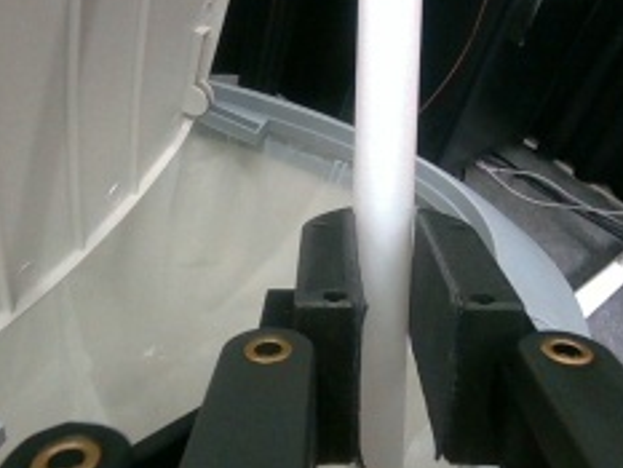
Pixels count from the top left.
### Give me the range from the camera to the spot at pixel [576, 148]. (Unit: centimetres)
204.7cm, roughly.

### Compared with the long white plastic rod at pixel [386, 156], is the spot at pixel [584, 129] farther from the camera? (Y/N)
Y

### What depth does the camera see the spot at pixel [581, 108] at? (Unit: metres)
Roughly 1.968m.

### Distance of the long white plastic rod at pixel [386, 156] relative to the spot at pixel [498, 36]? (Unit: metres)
Close to 1.451m.

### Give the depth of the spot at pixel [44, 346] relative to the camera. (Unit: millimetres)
Roughly 254mm.

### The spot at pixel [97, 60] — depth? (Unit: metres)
It's roughly 0.159m from the lens.

